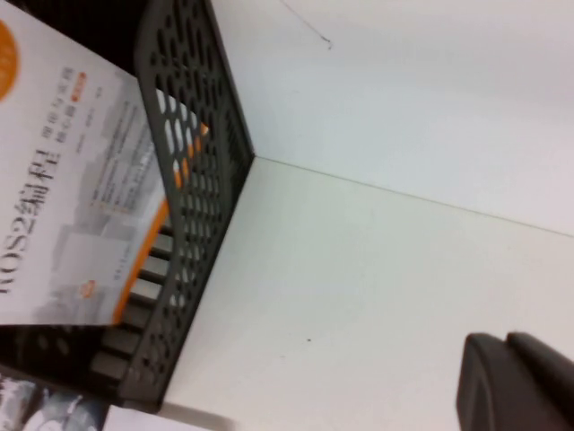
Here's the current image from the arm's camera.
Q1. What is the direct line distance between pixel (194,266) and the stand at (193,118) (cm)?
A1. Around 14 centimetres

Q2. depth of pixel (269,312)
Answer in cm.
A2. Around 50 centimetres

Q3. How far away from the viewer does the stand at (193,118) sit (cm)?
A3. Around 38 centimetres

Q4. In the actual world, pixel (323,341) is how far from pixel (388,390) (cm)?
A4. Around 7 centimetres

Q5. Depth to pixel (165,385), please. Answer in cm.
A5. Around 47 centimetres

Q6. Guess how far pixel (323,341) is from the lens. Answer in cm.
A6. Around 48 centimetres

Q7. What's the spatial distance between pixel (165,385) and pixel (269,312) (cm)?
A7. Around 11 centimetres

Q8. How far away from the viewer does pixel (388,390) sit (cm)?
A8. Around 46 centimetres

